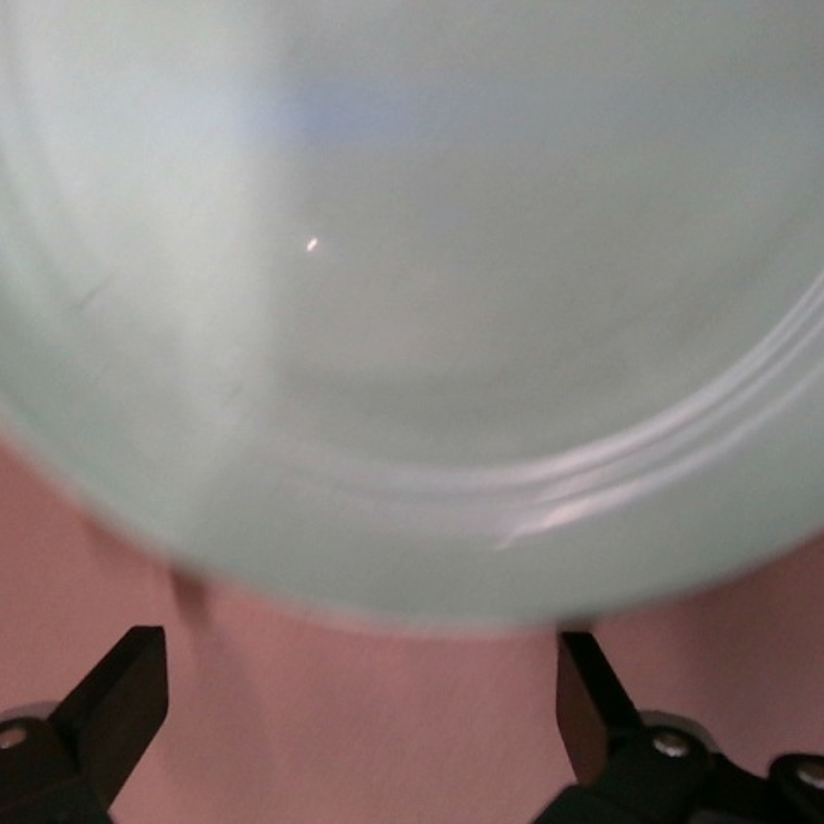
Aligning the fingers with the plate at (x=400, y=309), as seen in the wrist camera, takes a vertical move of 8.6 centimeters up.
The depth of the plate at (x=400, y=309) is 13.0 centimeters.
